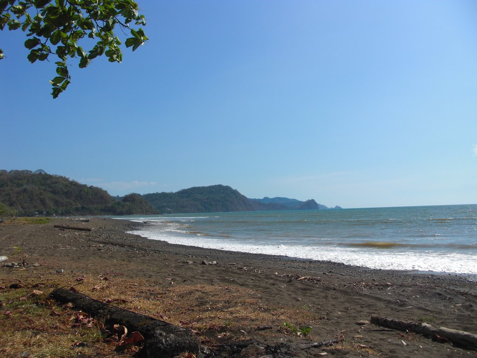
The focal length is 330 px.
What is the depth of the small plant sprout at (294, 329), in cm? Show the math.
Opposite edges: (281, 327), (311, 332)
Real size ≈ 35.5 cm
Size in the image = √((311 − 281)² + (332 − 327)²) = 30 px
Depth = focal length × real size / size in the image = 330 × 35.5 / 30 = 390.5 cm
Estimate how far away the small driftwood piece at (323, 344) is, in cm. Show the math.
Opposite edges: (307, 346), (339, 341)
Real size ≈ 33.8 cm
Size in the image = √((339 − 307)² + (346 − 341)²) = 32 px
Depth = focal length × real size / size in the image = 330 × 33.8 / 32 = 348.6 cm
